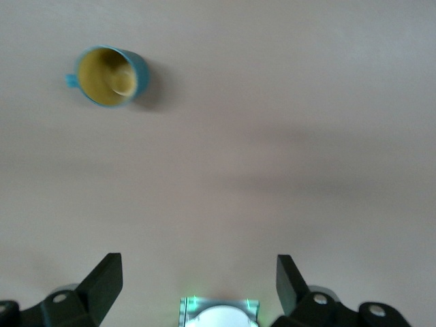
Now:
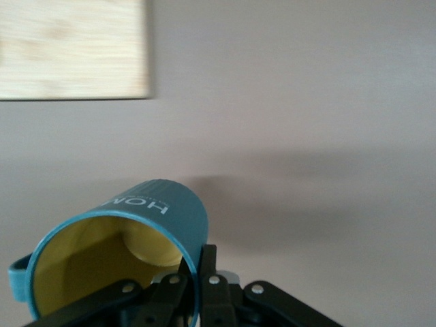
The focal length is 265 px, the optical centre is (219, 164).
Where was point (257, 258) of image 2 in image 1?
[138, 115]
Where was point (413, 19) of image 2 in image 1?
out of view
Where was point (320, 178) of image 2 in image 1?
[180, 62]
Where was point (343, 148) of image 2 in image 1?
[195, 41]
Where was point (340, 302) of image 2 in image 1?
[193, 151]
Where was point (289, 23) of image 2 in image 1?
out of view
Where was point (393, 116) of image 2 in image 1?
[230, 23]
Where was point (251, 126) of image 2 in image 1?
[133, 17]
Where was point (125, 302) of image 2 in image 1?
on the gripper
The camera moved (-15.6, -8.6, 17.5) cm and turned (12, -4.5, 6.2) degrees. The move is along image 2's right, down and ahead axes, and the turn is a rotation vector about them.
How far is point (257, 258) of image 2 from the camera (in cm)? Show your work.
In image 1: (138, 115)
Lens distortion: small
Corrected for the turn = (138, 115) rotated by (-12, 4.5, -6.2) degrees = (160, 179)
Shift in x = 160 - 257 = -97 px
Pixels from centre = 160 - 219 = -59 px
Depth = (focal length * move right - pixels from centre * move ahead) / shift = (265 * (-15.6) - (-59) * 17.5) / (-97) = (-4134 - (-1032.5)) / (-97) = -3101.5 / (-97) = 32.0 cm
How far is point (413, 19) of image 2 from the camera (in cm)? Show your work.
In image 1: out of view, so can't triangulate
Depth ~ 26.7 cm
